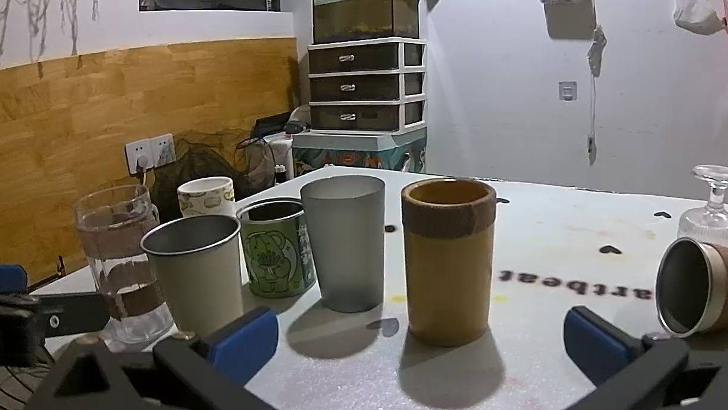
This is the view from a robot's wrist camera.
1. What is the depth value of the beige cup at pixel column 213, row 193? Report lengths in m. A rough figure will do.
0.43 m.
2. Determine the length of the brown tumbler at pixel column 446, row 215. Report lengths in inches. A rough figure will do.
5 in.
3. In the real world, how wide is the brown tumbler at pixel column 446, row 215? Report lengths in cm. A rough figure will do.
6 cm.
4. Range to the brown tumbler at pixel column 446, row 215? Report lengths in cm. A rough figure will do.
30 cm.
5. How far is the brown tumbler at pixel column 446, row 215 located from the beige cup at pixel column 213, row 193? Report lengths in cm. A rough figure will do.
26 cm.
